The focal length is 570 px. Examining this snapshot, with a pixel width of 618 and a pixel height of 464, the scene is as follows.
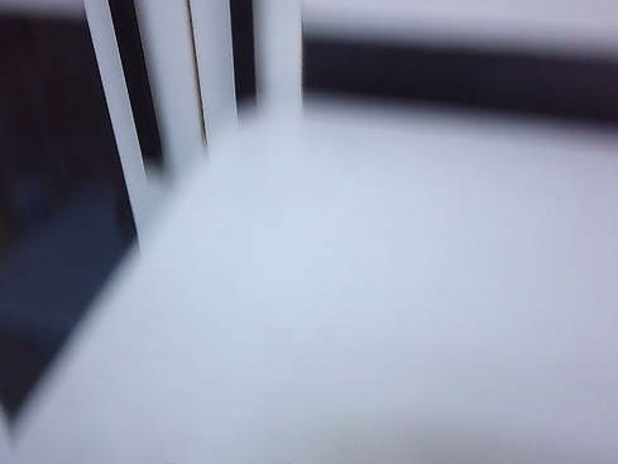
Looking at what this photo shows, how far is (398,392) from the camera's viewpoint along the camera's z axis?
0.691 ft

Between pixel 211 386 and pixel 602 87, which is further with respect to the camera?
pixel 602 87

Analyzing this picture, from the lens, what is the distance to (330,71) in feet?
1.158

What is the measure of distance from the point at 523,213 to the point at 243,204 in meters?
0.145

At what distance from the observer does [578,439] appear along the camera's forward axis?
198mm

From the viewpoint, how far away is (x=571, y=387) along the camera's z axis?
215 mm

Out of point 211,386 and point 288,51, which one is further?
point 288,51

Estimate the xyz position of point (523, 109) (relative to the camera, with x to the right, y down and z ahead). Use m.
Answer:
(0.124, -0.071, 0.345)

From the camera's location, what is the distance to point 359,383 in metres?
0.213

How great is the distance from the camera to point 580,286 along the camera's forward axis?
25.9 centimetres

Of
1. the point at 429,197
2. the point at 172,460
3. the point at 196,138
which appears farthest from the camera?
the point at 196,138

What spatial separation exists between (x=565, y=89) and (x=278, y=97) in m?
0.166

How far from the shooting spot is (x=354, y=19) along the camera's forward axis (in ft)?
1.089

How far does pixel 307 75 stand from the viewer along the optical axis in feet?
1.172

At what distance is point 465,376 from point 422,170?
0.145m

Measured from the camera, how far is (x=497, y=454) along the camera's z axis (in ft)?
0.632

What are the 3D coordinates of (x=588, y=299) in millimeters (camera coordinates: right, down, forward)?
(119, 29, 253)

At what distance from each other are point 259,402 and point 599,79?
0.846ft

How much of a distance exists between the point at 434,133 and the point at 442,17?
0.227ft

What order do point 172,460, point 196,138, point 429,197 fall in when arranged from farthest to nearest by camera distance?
point 196,138 > point 429,197 > point 172,460

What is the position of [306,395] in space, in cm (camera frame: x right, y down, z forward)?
(-0.1, 6.0, 20.8)

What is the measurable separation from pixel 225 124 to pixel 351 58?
0.098m

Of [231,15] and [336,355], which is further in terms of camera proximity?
[231,15]
